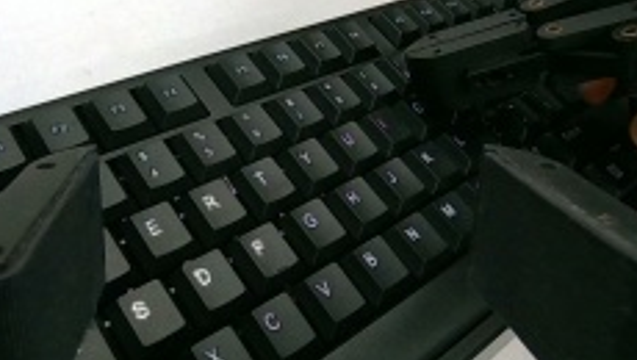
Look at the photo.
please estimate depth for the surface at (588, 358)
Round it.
8 cm.
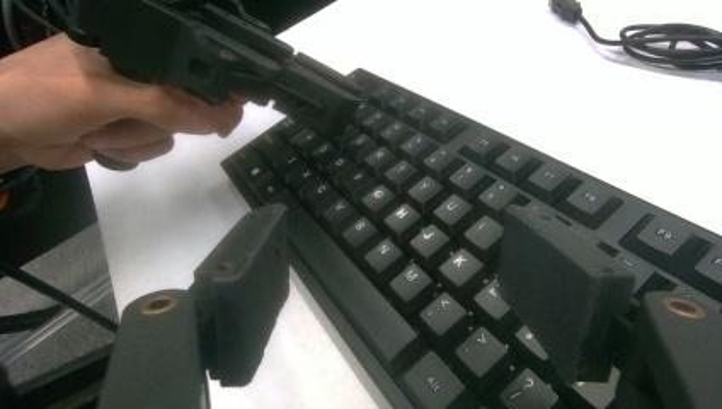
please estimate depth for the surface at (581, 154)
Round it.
20 cm.
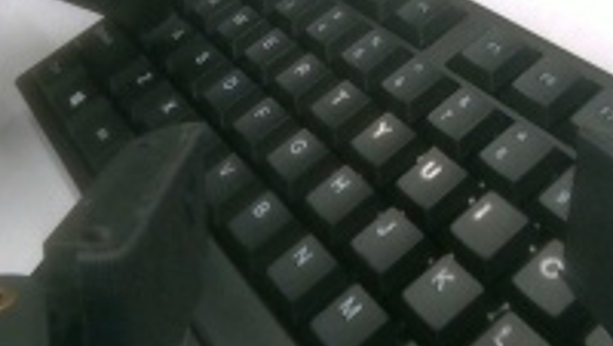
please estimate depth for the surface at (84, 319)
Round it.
7 cm.
